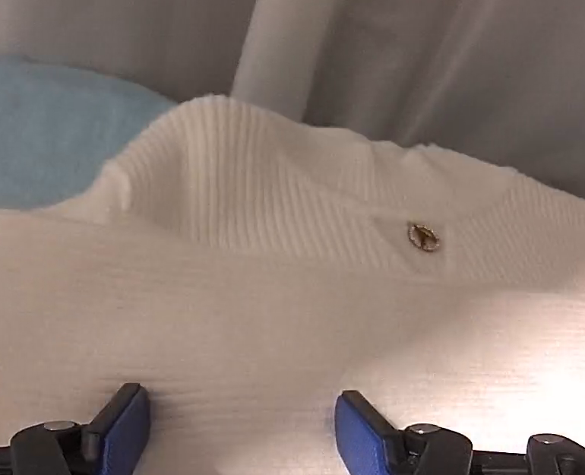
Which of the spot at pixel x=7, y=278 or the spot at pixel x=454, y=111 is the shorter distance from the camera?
The spot at pixel x=7, y=278.
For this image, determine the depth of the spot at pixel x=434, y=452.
3.7in.
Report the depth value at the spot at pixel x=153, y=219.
7.8in.
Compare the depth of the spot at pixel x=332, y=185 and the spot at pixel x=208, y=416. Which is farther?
The spot at pixel x=332, y=185.
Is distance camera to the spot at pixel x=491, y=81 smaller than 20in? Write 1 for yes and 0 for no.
1
